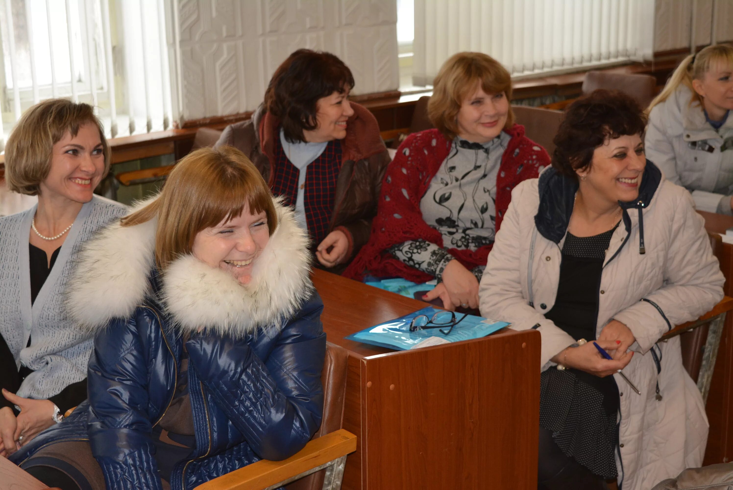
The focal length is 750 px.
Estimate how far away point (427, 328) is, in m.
1.77
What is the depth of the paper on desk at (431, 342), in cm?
170.6
